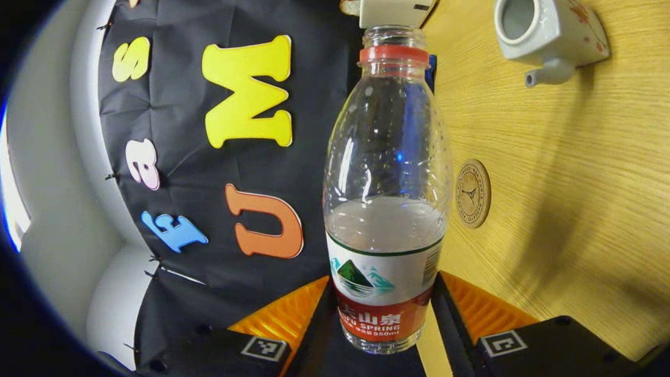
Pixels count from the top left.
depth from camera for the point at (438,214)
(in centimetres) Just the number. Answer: 10.1
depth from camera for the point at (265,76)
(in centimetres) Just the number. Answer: 60.6
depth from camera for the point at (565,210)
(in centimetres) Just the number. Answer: 13.3
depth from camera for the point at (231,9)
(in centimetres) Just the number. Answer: 52.6
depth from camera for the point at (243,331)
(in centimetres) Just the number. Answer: 9.2
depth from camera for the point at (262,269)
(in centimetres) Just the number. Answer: 87.7
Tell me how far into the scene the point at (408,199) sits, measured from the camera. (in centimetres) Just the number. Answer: 9.6
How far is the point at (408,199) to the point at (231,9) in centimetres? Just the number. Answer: 82.9
